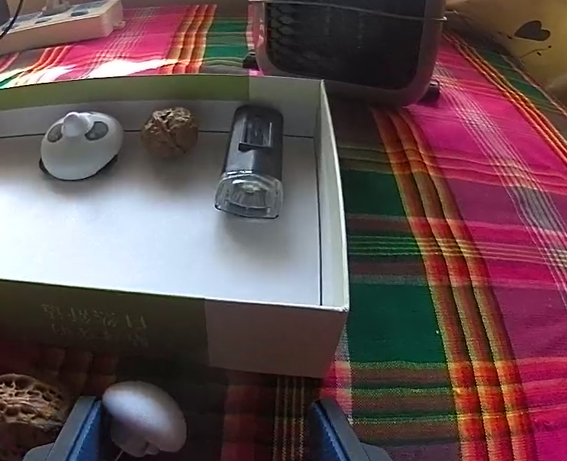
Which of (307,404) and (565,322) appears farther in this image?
(565,322)

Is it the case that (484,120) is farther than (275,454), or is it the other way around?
(484,120)

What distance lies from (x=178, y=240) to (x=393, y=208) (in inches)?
3.91

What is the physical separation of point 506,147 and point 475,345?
0.170 meters

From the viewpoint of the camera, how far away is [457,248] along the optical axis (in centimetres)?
18.8

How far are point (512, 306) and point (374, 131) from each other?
0.132 meters

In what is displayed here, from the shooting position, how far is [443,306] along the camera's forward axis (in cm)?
16.4

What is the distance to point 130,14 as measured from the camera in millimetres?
457

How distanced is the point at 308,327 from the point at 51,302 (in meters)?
0.073

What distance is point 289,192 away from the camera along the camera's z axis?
0.204 m

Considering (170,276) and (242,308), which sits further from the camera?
(170,276)

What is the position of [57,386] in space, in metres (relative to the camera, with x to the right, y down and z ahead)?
(-0.062, 0.043, 0.107)

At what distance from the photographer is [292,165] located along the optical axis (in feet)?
0.719

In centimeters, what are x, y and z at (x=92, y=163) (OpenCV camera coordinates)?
(-9.0, -3.4, 20.1)

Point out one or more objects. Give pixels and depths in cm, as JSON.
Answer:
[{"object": "power strip", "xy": [21, 33], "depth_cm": 37.1}, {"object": "table", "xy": [533, 272], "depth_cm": 18.3}, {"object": "walnut", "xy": [21, 405], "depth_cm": 9.4}, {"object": "open box", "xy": [263, 333], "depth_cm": 12.0}, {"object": "heater", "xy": [352, 2], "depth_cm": 23.7}]

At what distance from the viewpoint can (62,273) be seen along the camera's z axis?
0.160 m

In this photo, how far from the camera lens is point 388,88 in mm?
263

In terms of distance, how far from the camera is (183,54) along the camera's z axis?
1.133 feet
